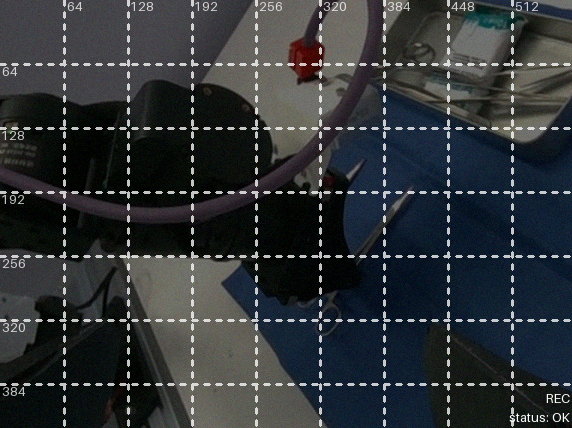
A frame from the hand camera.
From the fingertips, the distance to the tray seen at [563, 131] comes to 30 cm.
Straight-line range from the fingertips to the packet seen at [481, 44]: 36 cm.
